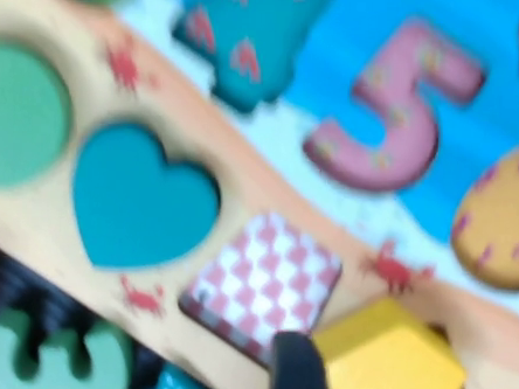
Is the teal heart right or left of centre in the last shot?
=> left
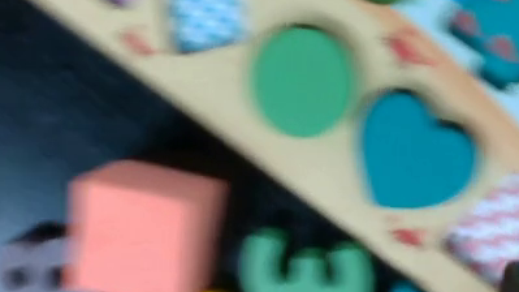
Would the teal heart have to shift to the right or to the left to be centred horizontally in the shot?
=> left
